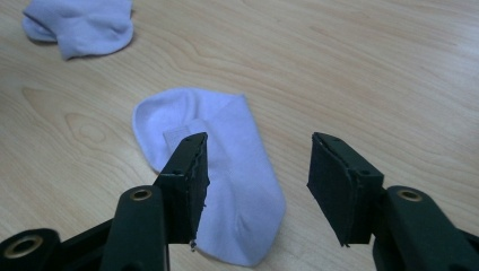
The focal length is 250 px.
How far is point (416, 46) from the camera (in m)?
0.25
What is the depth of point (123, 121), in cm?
19.5
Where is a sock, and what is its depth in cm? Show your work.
Position in the image: (88, 25)
Endpoints: (24, 29), (132, 29)
Size in pixels = 132 - 24 = 108 px
Actual size ≈ 11.0 cm
Depth = focal length * actual size / size in pixels = 250 * 11.0 / 108 = 25.5 cm
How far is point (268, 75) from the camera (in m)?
0.23
